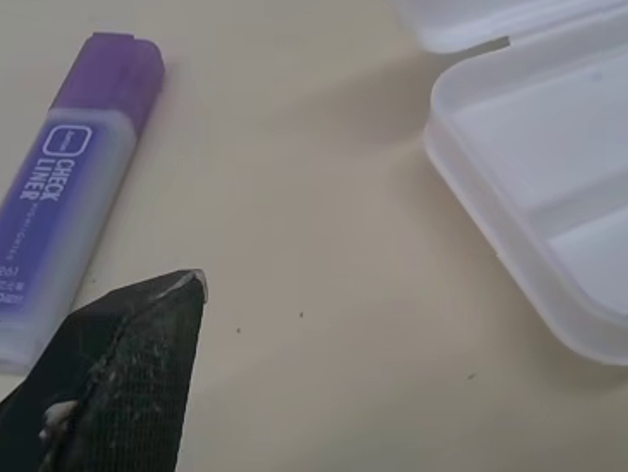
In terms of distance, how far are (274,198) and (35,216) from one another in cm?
6.0

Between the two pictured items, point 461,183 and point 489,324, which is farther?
point 461,183

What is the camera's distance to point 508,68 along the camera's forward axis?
0.649 ft

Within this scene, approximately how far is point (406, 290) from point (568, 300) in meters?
0.04

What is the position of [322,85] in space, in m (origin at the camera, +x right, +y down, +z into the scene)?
(0.003, -0.048, 0.216)

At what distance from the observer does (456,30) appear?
0.19 meters

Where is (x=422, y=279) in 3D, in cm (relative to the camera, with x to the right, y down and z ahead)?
(2.7, 1.1, 16.8)

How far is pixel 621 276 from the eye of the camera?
16.3 centimetres

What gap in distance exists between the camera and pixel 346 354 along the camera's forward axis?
15.9 cm

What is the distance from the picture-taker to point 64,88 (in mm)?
206

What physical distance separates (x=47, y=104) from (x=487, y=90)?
0.14 meters

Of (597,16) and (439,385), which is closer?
(439,385)

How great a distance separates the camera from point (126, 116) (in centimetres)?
20.3

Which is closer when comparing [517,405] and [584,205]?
[517,405]

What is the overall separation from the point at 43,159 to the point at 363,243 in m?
0.09

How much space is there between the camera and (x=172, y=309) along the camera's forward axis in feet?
0.29

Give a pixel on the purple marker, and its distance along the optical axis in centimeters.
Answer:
(52, 200), 18.1 centimeters

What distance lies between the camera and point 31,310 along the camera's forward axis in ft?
0.54
